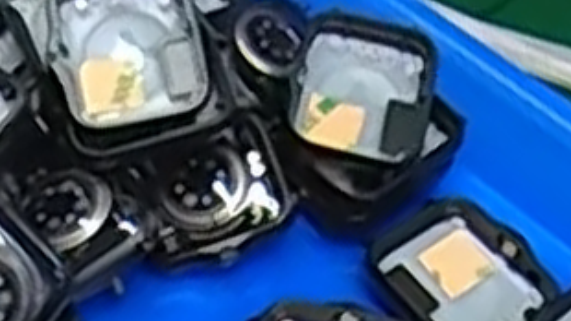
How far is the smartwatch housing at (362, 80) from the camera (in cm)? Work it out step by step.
Endpoints: (291, 76), (432, 107)
Real span ≈ 3.9 cm
Span in the image = sqrt((432 - 291)^2 + (107 - 76)^2) = 144 px
Focal length ≈ 1300 px
Depth = focal length * real span / span in the image = 1300 * 3.9 / 144 = 35.2 cm
